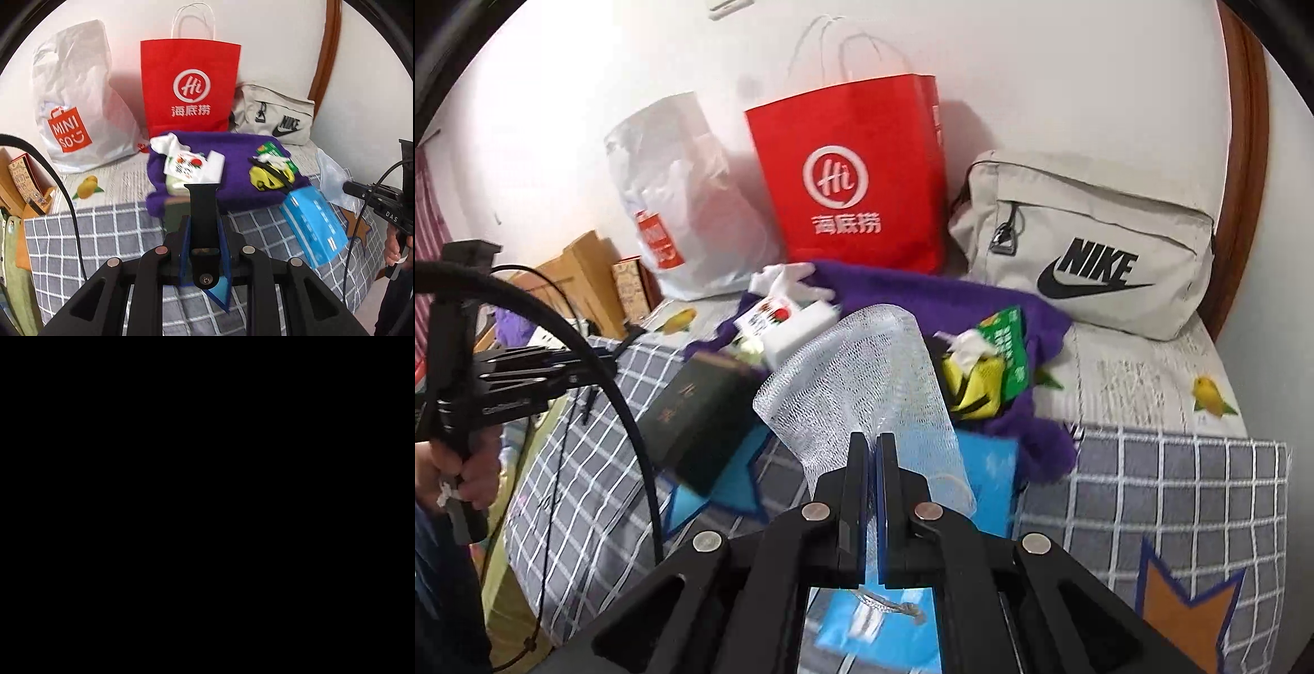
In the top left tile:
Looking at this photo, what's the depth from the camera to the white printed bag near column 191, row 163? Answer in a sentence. In camera coordinates, the white printed bag near column 191, row 163 has a depth of 29.3 cm.
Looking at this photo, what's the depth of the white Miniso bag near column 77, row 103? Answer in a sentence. In camera coordinates, the white Miniso bag near column 77, row 103 has a depth of 18.6 cm.
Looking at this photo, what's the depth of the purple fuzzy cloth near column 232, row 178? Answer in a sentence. In camera coordinates, the purple fuzzy cloth near column 232, row 178 has a depth of 34.6 cm.
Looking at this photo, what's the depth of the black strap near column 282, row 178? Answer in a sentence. In camera coordinates, the black strap near column 282, row 178 has a depth of 31.7 cm.
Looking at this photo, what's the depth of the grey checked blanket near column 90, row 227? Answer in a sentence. In camera coordinates, the grey checked blanket near column 90, row 227 has a depth of 22.0 cm.
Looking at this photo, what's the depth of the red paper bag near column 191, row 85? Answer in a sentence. In camera coordinates, the red paper bag near column 191, row 85 has a depth of 31.9 cm.
